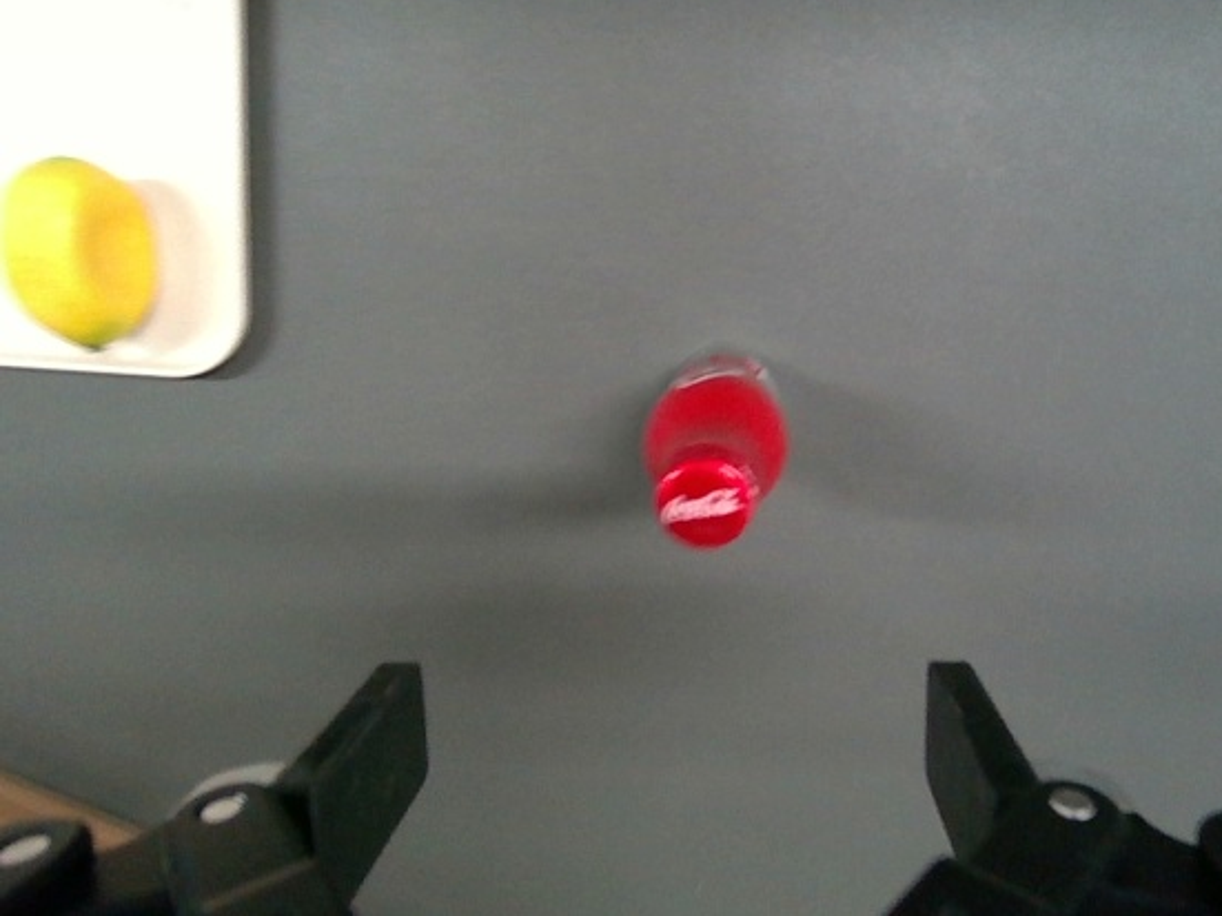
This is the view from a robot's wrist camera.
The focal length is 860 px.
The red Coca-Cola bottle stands 6.0 inches high.
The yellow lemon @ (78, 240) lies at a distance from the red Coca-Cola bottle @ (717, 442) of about 11.8 inches.
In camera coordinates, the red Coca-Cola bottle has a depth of 10.9 inches.
